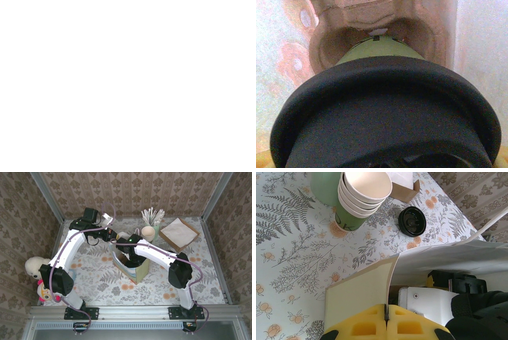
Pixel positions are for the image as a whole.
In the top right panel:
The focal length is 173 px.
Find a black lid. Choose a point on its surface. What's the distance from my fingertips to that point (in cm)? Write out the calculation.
Where the fingertips would meet: at (385, 147), depth ≈ 9.3 cm
Black lid: at (382, 109), depth ≈ 5.2 cm
Forward = object depth - fingertip depth = 5.2 - 9.3 = -4.1 cm
Right of the fingertips ≈ -0.2 cm
Down from the fingertips ≈ -2.7 cm
Straight-line distance = sqrt(forward^2 + right^2 + down^2) = sqrt((-4.1)^2 + (-0.2)^2 + (-2.7)^2) = 4.9 cm
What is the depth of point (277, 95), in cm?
19.9
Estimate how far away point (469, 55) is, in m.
0.191
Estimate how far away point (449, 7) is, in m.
0.162
